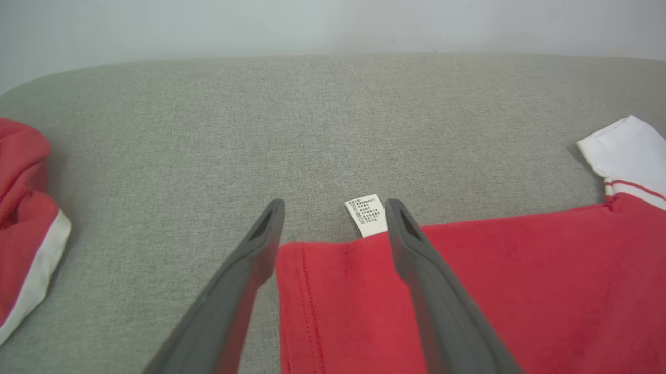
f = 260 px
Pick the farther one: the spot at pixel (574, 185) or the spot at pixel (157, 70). The spot at pixel (157, 70) sits farther back.
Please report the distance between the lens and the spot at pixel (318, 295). The depth is 146 mm.
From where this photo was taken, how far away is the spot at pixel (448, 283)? Estimated at 67 mm.
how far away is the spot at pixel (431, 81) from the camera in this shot It's about 265 mm away.
